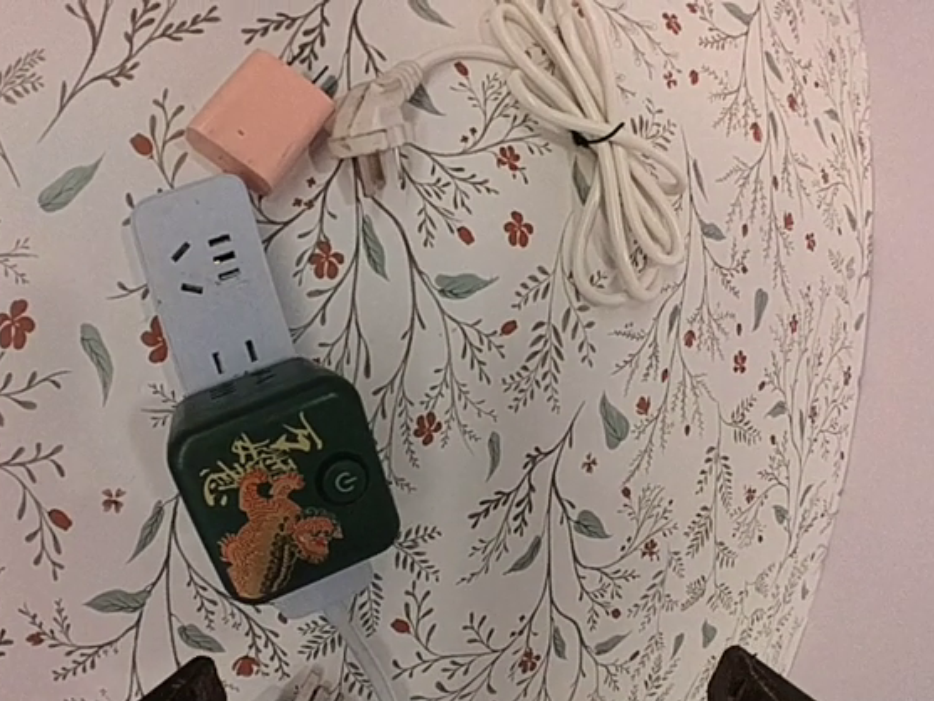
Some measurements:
Suppose a toy car drives from the black adapter block seen at <274, 460> straight to the photo's left side. Does it have to cross the middle of the photo?
no
Would a leftward sideways sweep of the gripper, in the camera's view, be the direction that could clip the pink charger?
yes
After a horizontal flip of this photo, the gripper would be on which side of the pink charger: left or right?
left
